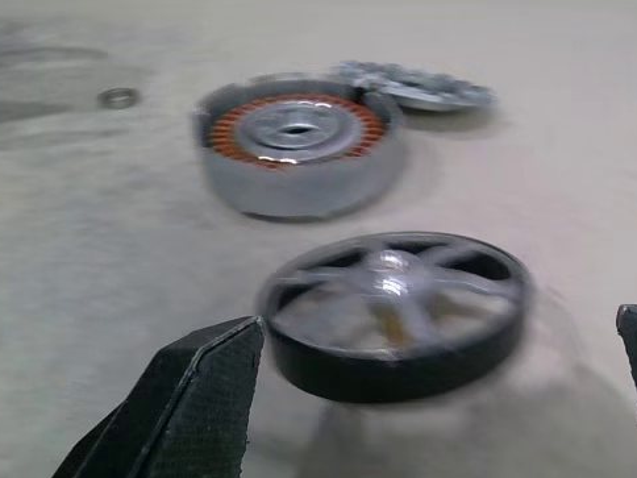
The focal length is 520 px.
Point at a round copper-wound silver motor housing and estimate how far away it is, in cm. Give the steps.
Location: (295, 145)
Endpoints: (199, 146), (402, 146)
Apparent span = 402 - 199 = 203 px
Actual span ≈ 9.2 cm
Distance = focal length · actual span / apparent span = 520 · 9.2 / 203 = 23.6 cm
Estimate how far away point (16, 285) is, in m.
0.18
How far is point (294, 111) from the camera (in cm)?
25.2
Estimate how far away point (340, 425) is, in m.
0.14
